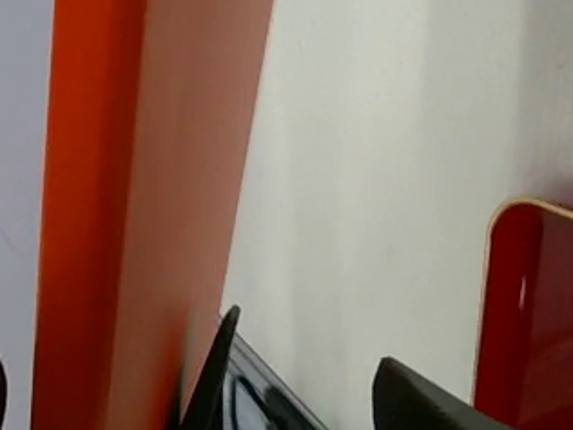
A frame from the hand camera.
[INFO] lens-to-surface at (430, 19) distance: 0.413m
[INFO] depth reading for the surface at (133, 156): 0.111m
[INFO] Euclidean distance the surface at (318, 58) to the surface at (334, 66): 0.022m
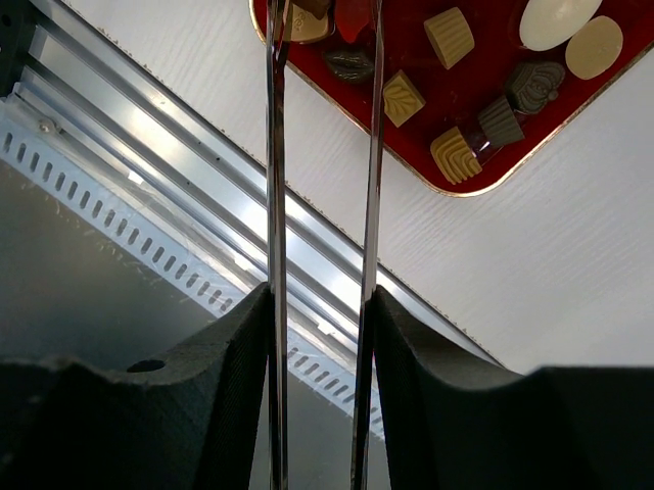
[INFO] lens-to-surface at (89, 61) distance: 0.252m
[INFO] depth reading for the surface at (434, 94): 0.218m
[INFO] Euclidean distance the surface at (260, 18) to the surface at (434, 94): 0.100m
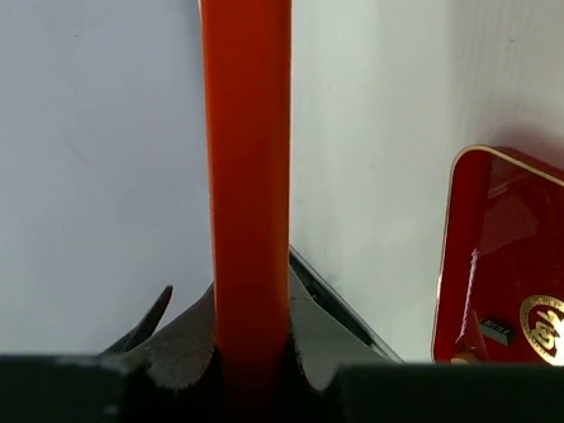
[INFO] lens-to-surface at (94, 264) distance: 0.840m
[INFO] depth reading for the surface at (303, 355): 0.075m
[INFO] Euclidean distance the surface at (94, 264) to the surface at (261, 167): 0.836m
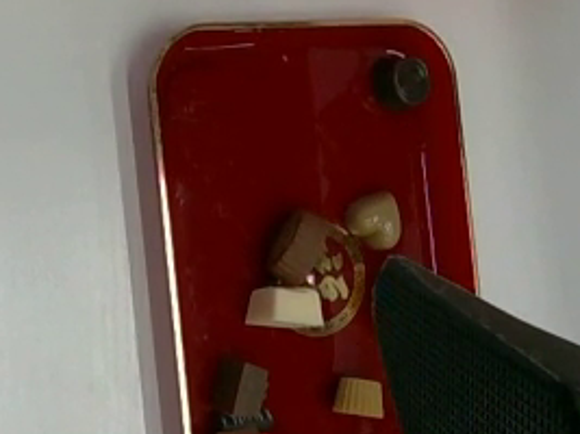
[INFO] lens-to-surface at (237, 107) distance: 0.396m
[INFO] depth reading for the surface at (46, 335): 0.348m
[INFO] Euclidean distance the surface at (46, 335) to the surface at (287, 24): 0.178m
